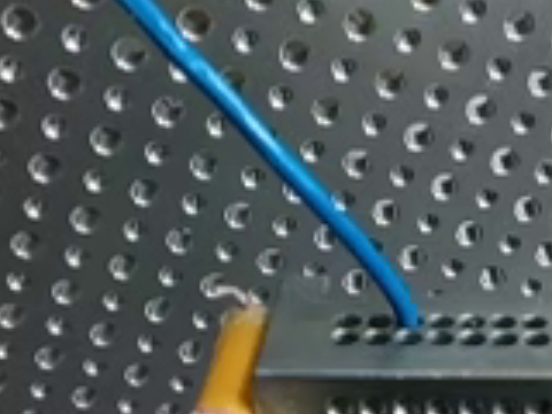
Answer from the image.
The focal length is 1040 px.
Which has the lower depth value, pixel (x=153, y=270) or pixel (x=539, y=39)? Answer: pixel (x=539, y=39)
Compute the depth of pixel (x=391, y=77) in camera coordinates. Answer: about 30.0 cm
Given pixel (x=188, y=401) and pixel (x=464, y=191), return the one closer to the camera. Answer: pixel (x=464, y=191)
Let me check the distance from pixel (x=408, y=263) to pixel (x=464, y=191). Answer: about 3.3 cm
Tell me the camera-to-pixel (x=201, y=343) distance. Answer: about 34.9 cm
